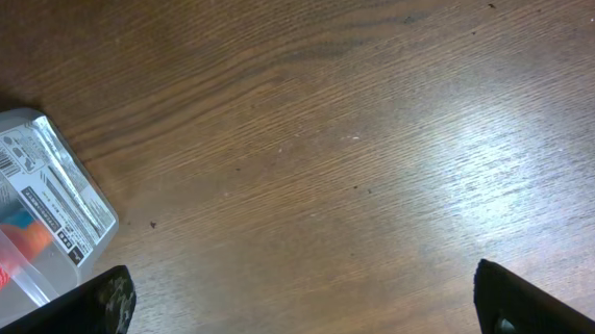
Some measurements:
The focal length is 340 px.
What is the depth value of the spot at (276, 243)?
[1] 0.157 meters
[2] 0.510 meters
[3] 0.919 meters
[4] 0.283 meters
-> [4] 0.283 meters
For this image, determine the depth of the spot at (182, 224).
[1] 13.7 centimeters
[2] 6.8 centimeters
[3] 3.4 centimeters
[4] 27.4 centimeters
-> [4] 27.4 centimeters
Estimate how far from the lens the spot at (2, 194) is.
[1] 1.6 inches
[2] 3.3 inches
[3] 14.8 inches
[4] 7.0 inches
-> [4] 7.0 inches
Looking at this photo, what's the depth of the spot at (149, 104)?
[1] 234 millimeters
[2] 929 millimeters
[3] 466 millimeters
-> [1] 234 millimeters
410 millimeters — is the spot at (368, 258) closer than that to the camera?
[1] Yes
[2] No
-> [1] Yes
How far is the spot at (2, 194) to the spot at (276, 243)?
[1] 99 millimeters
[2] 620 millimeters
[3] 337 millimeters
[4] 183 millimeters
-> [4] 183 millimeters
